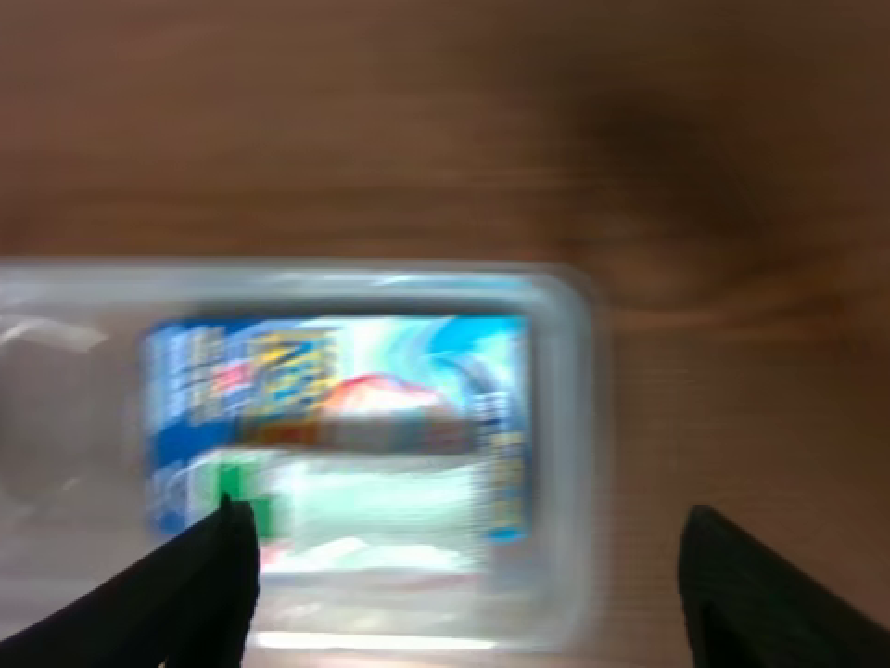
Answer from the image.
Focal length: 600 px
The lateral correction needed for the container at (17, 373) is to the left.
The approach depth from the fingertips to the container is about 20.4 cm.
